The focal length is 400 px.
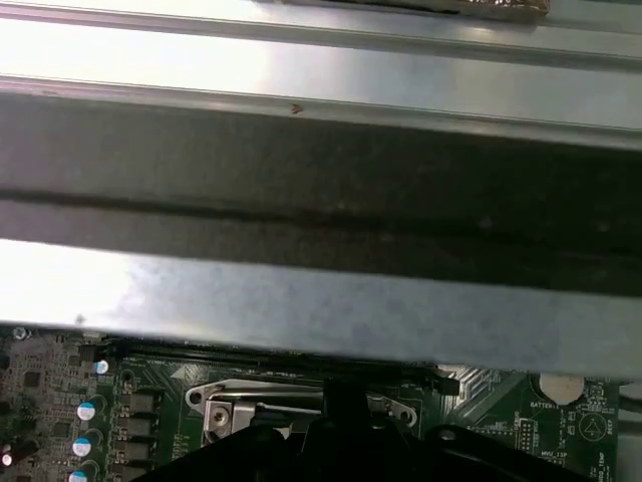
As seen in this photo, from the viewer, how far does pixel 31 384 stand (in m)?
0.176

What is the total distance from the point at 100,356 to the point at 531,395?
18.9cm

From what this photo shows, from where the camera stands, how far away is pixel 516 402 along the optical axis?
17.8cm

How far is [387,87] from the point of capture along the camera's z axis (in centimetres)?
21.3

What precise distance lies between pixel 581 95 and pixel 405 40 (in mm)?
100

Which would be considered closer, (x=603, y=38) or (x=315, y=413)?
(x=315, y=413)

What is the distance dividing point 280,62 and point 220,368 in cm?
15.9

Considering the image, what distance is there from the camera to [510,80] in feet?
0.701

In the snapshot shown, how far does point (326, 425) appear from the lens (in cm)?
11.1

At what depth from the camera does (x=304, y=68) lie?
8.39 inches

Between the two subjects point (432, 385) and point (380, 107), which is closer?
point (432, 385)

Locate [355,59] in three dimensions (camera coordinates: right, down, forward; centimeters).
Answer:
(2.0, -10.0, 21.3)

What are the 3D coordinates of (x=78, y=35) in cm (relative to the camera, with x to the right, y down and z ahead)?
(-12.9, -11.3, 21.2)

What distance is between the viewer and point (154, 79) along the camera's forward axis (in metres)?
0.211

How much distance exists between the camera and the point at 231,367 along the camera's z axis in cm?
17.7

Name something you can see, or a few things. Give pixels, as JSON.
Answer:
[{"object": "case wall", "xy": [321, 201]}]

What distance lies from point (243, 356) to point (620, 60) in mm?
253

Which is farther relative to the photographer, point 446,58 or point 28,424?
point 446,58
